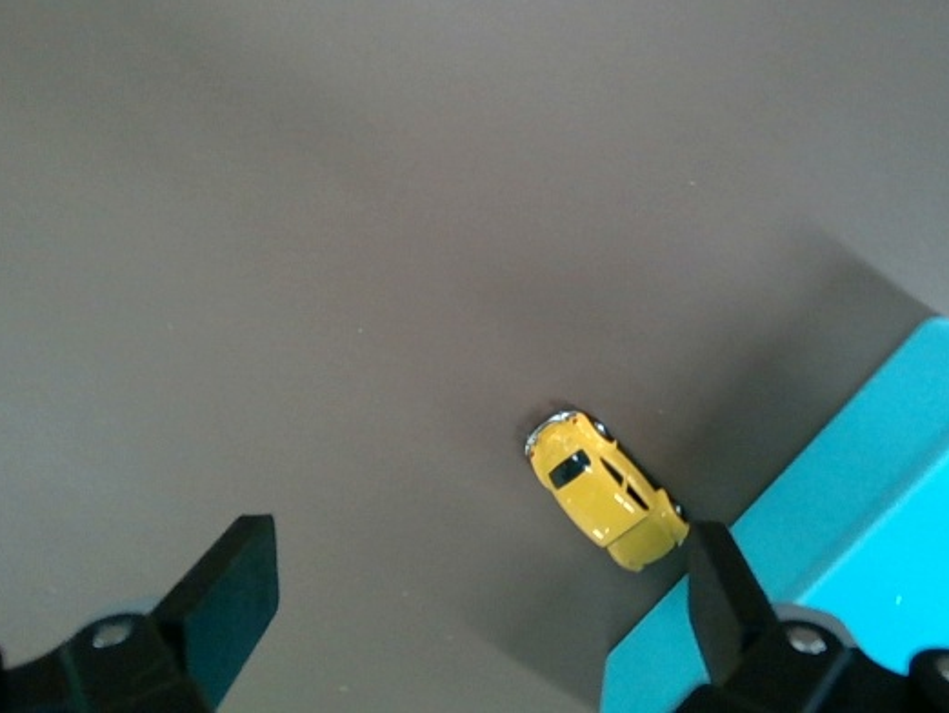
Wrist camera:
**Question:** Judging by the image, how wide do you think the car at 606,488 is, in millimetres? No need to be exact.
**Answer:** 49 millimetres

**Question:** Please, the length of the car at 606,488, in millimetres? No need to be exact.
**Answer:** 110 millimetres

**Question:** How far back from the lens is the car at 606,488, in millimetres? No need to be exact.
**Answer:** 388 millimetres

